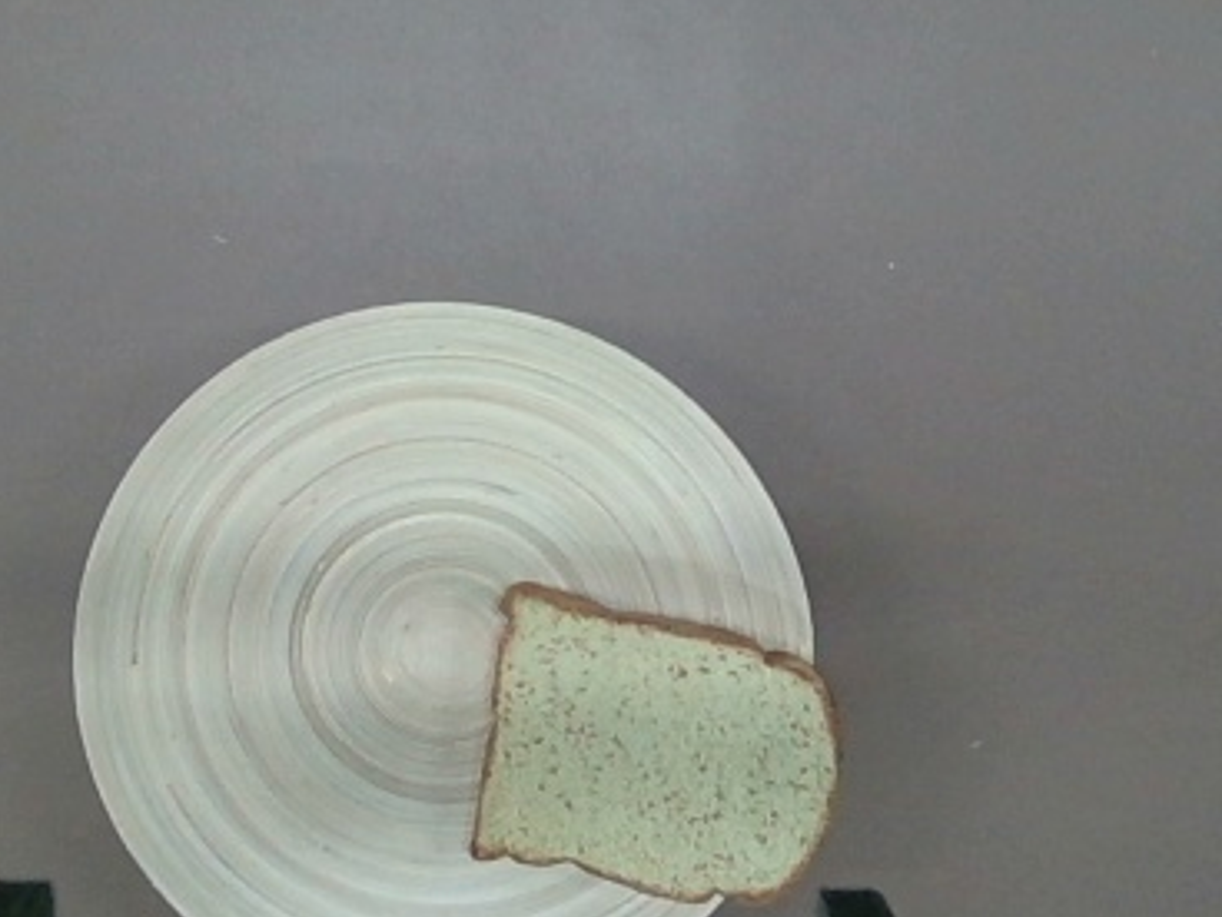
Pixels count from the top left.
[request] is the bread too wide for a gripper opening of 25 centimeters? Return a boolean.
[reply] False
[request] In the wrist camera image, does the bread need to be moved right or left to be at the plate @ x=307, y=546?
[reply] Left
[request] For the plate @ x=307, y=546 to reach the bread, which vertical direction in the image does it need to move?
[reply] Down
